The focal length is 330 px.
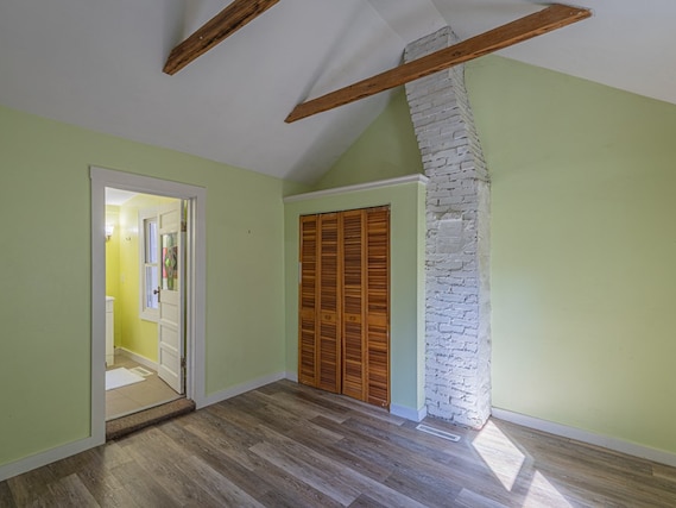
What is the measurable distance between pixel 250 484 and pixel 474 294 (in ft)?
7.67

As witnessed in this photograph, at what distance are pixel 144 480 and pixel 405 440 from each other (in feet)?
6.47

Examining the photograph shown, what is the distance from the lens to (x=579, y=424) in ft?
9.53

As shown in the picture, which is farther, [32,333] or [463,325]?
[463,325]

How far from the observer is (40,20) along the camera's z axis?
1873 millimetres

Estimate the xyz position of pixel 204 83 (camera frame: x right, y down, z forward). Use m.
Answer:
(-1.10, -1.40, 2.68)

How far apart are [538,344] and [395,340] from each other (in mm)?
1272

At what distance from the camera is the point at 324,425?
2.99 meters

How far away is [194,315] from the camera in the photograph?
3.28 meters

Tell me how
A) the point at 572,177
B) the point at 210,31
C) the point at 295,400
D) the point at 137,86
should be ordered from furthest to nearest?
the point at 295,400 > the point at 572,177 > the point at 137,86 > the point at 210,31

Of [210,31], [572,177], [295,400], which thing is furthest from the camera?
[295,400]

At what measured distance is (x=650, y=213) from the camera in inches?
104

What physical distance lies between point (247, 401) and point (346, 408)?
1.04 metres

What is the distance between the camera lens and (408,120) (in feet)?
12.5

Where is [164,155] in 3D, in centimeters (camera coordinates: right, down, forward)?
(-163, -92, 302)

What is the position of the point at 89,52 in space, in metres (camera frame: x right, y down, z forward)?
(-1.66, -1.34, 2.12)

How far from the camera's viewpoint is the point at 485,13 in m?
2.56

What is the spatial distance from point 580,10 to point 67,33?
307cm

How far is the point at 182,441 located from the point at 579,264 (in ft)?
11.9

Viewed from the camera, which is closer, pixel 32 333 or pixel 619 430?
pixel 32 333

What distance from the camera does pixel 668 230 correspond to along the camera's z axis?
102 inches

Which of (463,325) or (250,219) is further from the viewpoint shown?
(250,219)

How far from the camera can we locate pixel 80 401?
8.15ft
